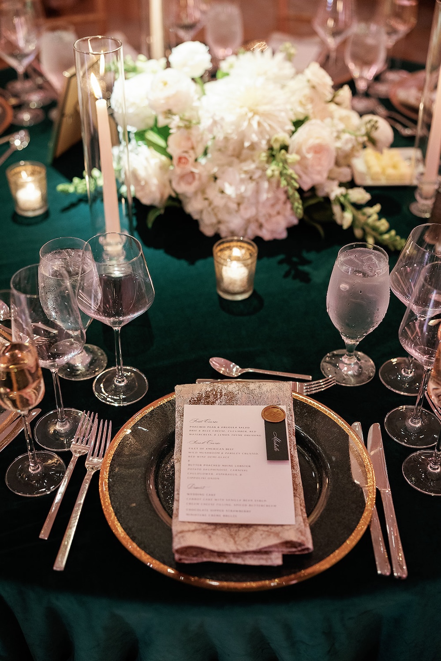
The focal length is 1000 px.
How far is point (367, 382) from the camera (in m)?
1.39
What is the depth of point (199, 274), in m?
1.62
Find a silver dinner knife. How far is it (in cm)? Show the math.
Pixel: (386, 499)
Opposite edges: (373, 425), (402, 577)
Size in pixels = sqrt((402 - 373)^2 + (577 - 425)^2) = 155 px
Real size: about 18.7 cm
Distance from the camera = focal length * real size / size in pixels = 1000 * 18.7 / 155 = 120.6 cm
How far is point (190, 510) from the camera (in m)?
1.15
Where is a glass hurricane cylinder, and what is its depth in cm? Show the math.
Pixel: (105, 133)
Opposite edges: (97, 35), (113, 230)
Size in pixels = sqrt((113 - 97)^2 + (230 - 35)^2) = 196 px
Real size: about 29.5 cm
Distance from the camera = focal length * real size / size in pixels = 1000 * 29.5 / 196 = 150.5 cm
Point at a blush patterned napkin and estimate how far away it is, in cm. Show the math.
Pixel: (238, 534)
Opposite edges: (233, 383), (242, 563)
Size in pixels = sqrt((242 - 233)^2 + (563 - 383)^2) = 180 px
Real size: about 20.2 cm
Distance from the camera = focal length * real size / size in pixels = 1000 * 20.2 / 180 = 112.2 cm
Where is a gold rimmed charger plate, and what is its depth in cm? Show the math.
Pixel: (155, 486)
Opposite edges: (100, 496), (373, 496)
Size in pixels = 373 - 100 = 273 px
Real size: about 32.4 cm
Distance from the camera = focal length * real size / size in pixels = 1000 * 32.4 / 273 = 118.7 cm
